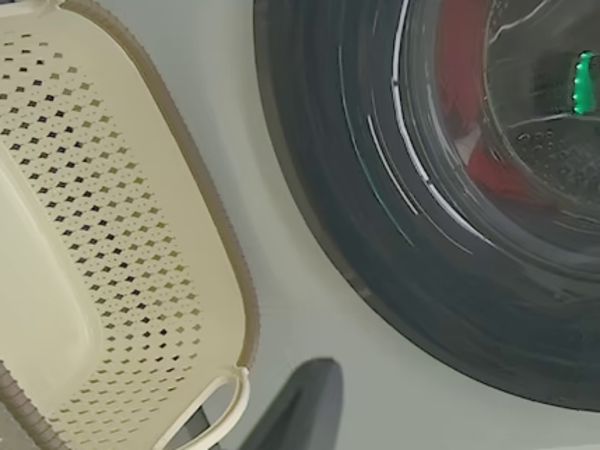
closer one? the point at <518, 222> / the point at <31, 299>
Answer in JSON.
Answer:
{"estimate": "point at <518, 222>"}
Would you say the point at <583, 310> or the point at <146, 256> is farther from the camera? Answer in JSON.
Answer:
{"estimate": "point at <146, 256>"}
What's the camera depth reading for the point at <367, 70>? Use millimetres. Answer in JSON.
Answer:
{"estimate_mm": 499}
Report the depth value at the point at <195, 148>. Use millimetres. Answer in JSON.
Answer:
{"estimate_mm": 543}
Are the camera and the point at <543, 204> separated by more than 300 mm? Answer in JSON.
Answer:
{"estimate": true}
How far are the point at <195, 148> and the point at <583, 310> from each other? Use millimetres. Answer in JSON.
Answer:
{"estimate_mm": 308}
